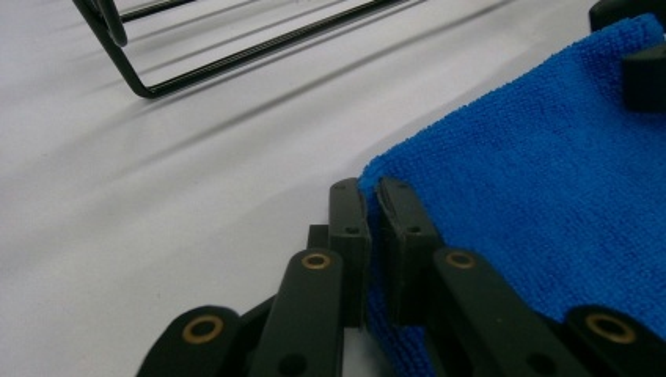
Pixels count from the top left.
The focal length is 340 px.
Is point x=373, y=123 further back in the scene than point x=18, y=319? Format: JSON
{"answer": true}
From the camera, how far is point x=219, y=322, in meters? Format: JSON
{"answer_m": 0.057}
Which is closer to the camera if you compare point x=107, y=333 and point x=201, y=47? Format: JSON
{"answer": "point x=107, y=333"}
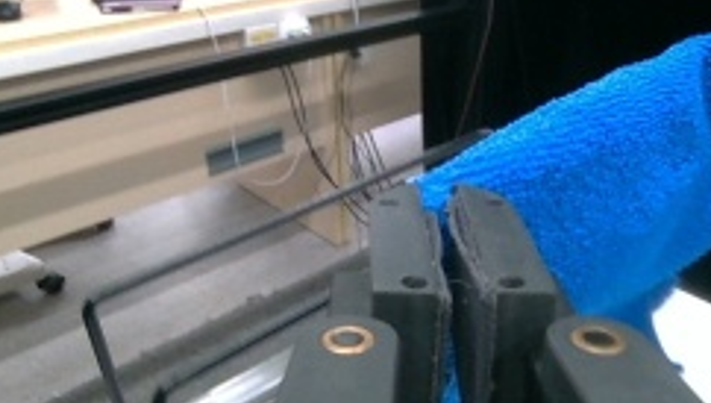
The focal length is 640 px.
Is point x=612, y=169 further back in the scene than point x=506, y=7? Format: JSON
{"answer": false}
From the camera, how far is point x=468, y=39, in meters? Format: JSON
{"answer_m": 1.418}
Which is closer to the camera if you compare point x=386, y=77 and point x=154, y=372? Format: JSON
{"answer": "point x=154, y=372"}
